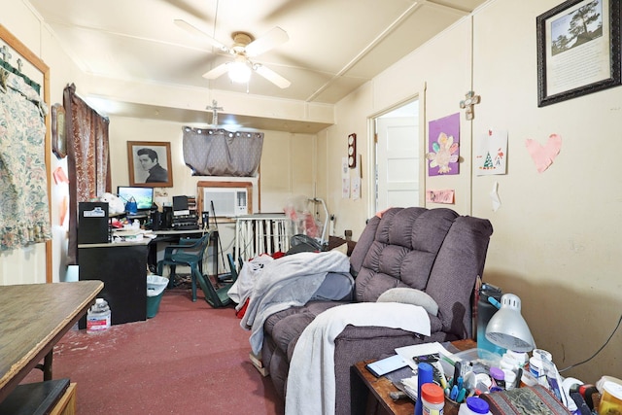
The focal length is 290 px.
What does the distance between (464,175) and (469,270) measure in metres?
0.93

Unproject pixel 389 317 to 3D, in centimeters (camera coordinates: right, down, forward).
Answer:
(34, 47, 126)

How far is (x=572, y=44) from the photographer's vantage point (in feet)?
4.84

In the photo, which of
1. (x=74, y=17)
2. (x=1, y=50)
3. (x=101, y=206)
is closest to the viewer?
(x=1, y=50)

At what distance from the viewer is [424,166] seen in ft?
8.20

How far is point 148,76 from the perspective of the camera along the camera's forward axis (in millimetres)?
3074

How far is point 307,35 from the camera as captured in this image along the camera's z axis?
91.1 inches

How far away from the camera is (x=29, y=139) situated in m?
1.86

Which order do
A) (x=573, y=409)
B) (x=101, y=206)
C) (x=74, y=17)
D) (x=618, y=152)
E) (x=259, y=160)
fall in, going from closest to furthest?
(x=573, y=409), (x=618, y=152), (x=74, y=17), (x=101, y=206), (x=259, y=160)

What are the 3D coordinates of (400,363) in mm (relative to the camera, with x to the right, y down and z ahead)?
(348, 605, 1130)

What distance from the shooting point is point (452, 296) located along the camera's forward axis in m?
1.41

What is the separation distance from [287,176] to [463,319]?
11.3 ft

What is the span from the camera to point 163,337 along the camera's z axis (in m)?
2.37

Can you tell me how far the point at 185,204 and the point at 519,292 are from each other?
357 centimetres

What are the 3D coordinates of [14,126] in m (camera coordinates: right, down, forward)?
(-1.71, -0.46, 1.68)

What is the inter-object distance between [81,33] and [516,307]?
131 inches

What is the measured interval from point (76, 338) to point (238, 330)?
1268 mm

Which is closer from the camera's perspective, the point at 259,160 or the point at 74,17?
the point at 74,17

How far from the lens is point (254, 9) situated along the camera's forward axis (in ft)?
6.56

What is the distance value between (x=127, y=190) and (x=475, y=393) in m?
3.98

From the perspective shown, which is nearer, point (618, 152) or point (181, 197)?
point (618, 152)

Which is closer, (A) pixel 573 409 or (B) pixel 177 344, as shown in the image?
(A) pixel 573 409

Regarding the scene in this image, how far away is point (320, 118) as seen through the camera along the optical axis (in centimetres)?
392
